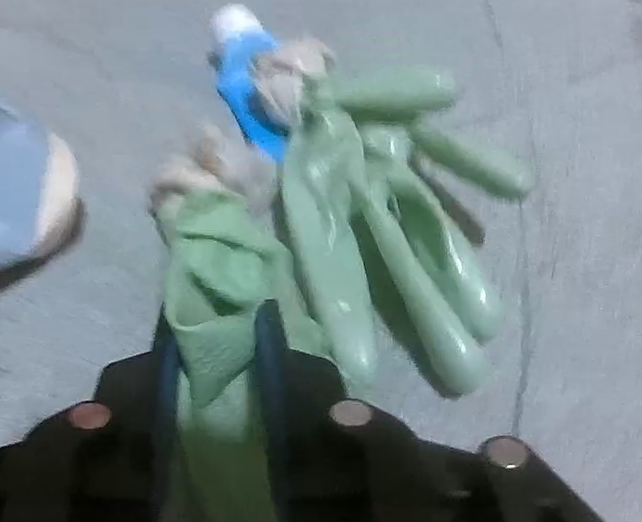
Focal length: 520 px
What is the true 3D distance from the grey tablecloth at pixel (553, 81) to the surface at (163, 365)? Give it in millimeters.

261 mm

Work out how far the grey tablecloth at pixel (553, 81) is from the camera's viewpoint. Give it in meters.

0.261 m

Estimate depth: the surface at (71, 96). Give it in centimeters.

23.9 cm

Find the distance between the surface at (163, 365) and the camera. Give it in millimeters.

97 mm

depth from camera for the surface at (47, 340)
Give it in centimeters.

15.5 cm

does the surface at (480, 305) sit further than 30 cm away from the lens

No

